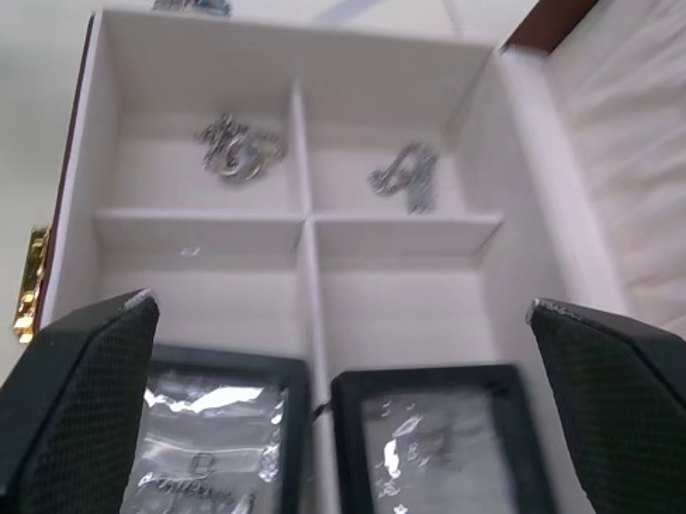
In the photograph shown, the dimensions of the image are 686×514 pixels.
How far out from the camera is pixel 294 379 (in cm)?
17.3

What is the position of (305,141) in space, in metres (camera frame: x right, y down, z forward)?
(-0.017, -0.050, 0.241)

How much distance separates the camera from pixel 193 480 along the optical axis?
15.7cm

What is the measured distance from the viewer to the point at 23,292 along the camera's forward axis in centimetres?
15.4

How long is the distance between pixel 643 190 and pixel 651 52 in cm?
4.7

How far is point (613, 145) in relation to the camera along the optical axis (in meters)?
0.204

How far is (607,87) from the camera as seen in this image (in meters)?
0.209

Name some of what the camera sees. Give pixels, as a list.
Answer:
- chains [236, 149]

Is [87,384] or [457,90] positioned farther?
[457,90]

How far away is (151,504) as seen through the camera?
0.150m

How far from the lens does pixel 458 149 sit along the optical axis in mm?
248

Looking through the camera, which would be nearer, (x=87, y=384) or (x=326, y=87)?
(x=87, y=384)

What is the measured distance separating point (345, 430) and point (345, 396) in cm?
1.0

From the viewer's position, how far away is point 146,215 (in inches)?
7.40

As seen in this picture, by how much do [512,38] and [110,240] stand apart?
18.3 centimetres

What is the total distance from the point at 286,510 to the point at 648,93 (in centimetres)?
17.9

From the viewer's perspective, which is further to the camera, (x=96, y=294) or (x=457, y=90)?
(x=457, y=90)

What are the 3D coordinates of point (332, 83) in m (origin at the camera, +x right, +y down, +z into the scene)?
(-0.005, -0.072, 0.230)
